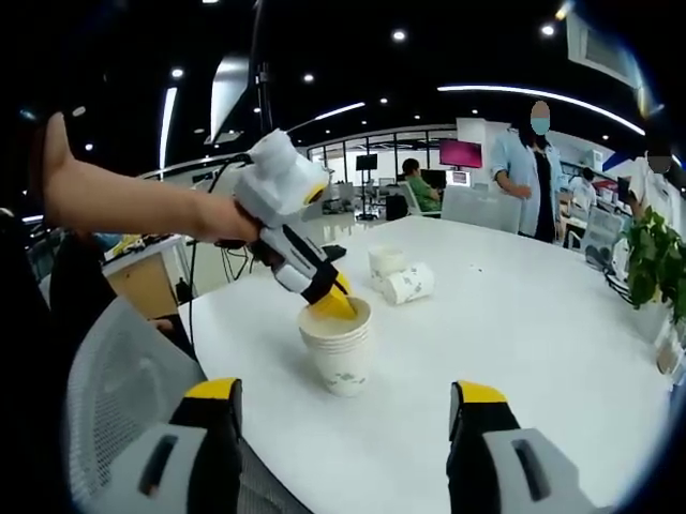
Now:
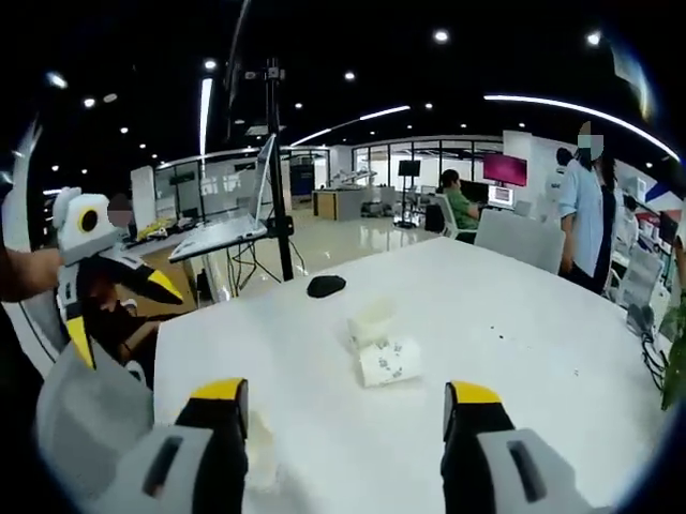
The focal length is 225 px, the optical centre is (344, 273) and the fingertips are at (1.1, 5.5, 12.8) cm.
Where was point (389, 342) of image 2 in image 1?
[406, 268]
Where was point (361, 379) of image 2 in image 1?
[392, 299]
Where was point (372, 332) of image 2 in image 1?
[391, 264]
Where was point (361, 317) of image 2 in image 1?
[380, 252]
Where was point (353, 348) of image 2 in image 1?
[377, 283]
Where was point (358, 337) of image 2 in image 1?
[380, 270]
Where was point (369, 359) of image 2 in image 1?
[395, 279]
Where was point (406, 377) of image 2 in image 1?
[425, 293]
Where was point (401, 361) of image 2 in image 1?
[419, 278]
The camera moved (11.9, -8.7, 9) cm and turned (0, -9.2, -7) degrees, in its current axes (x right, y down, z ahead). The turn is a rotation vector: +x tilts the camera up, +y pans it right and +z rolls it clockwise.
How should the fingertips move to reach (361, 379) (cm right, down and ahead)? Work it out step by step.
In image 1: (392, 299)
Lens distortion: too large to triangulate
Estimated depth: about 30.8 cm
Right of the camera: about 2.5 cm
Down from the camera: about 15.8 cm
From the fingertips = (right, down, depth) - fingertips = (2.5, 15.8, 30.8) - (1.1, 5.5, 12.8) = (1.4, 10.3, 18.0) cm
Between the fingers? no
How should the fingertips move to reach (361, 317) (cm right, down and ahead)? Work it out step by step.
In image 1: (380, 252)
Lens distortion: small
Without the rotation = (380, 252) rotated by (0, 9.2, 7) degrees = (421, 258)
Disparity in x = 421 - 361 = 60 px
Pixels from centre = 421 - 344 = 77 px
Depth = (focal length * move right - pixels from centre * move ahead) / disparity = (225 * 11.9 - 77 * 9) / 60 = (2677.5 - 693) / 60 = 1984.5 / 60 = 33.1 cm
Right of the camera = (x - centre x) * depth / focal length = (361 - 344) * 33.1 / 225 = 2.5 cm
Down from the camera = (y - centre y) * depth / focal length = (317 - 273) * 33.1 / 225 = 6.5 cm
From the fingertips = (right, down, depth) - fingertips = (2.5, 6.5, 33.1) - (1.1, 5.5, 12.8) = (1.4, 1.0, 20.3) cm
Between the fingers? no
